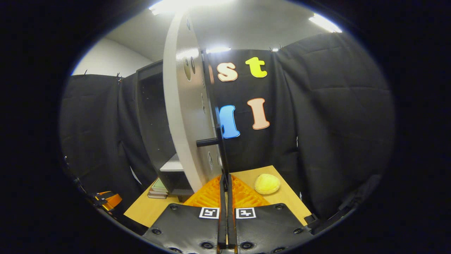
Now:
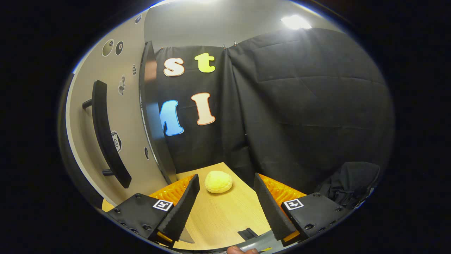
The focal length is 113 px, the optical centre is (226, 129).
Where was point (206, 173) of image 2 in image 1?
[257, 175]
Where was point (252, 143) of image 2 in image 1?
[301, 149]
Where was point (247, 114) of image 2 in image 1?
[300, 120]
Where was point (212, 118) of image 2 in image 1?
[267, 123]
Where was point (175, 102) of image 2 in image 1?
[232, 107]
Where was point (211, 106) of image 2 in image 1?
[266, 112]
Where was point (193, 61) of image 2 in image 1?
[245, 66]
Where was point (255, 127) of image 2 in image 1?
[306, 134]
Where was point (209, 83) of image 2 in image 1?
[263, 89]
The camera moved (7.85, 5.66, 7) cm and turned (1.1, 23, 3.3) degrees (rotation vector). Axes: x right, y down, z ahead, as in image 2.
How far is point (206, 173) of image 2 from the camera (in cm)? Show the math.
In image 1: (257, 175)
Lens distortion: too large to triangulate
Depth ≈ 85.3 cm
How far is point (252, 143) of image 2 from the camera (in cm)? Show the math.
In image 1: (301, 149)
Lens distortion: too large to triangulate
Depth ≈ 98.9 cm
